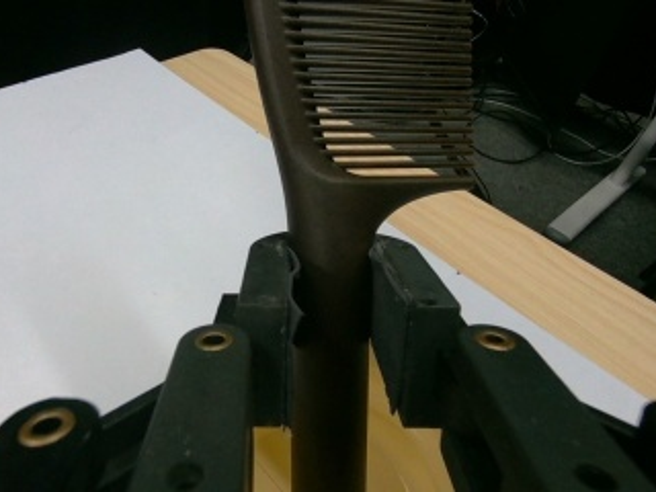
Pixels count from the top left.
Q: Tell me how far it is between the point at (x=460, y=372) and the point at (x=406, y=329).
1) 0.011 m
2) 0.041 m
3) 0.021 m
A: 1
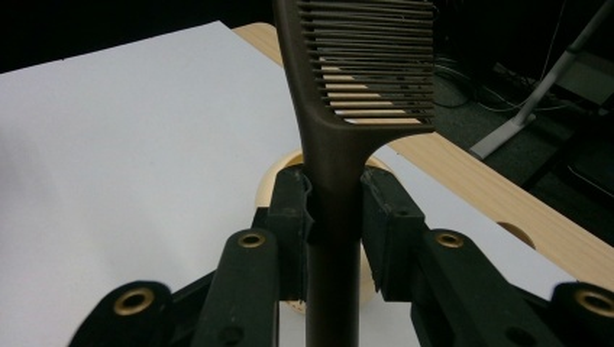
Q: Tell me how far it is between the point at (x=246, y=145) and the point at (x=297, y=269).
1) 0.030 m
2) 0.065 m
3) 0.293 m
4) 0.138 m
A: 3
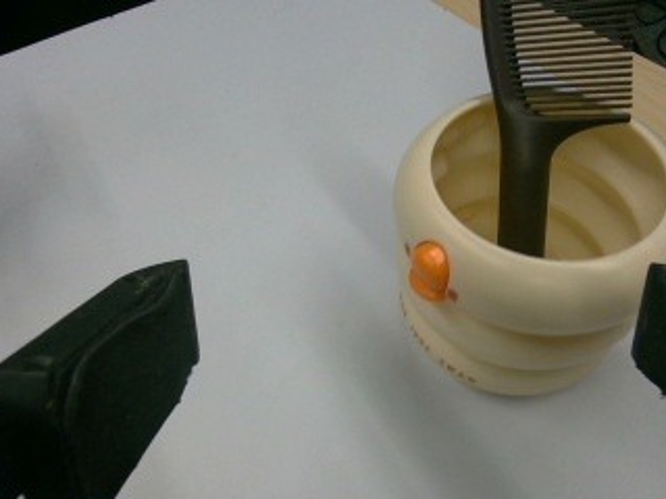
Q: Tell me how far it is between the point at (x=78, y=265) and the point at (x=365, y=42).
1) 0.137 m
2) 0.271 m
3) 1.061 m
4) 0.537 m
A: 2
